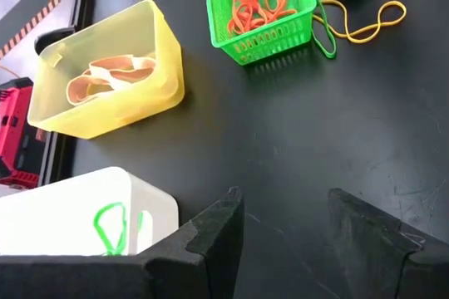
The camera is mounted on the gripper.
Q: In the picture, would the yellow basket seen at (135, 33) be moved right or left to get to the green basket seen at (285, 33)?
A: Right
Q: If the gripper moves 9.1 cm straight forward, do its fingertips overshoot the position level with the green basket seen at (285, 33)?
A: Nope
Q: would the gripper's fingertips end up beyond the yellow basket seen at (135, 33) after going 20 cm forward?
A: Nope
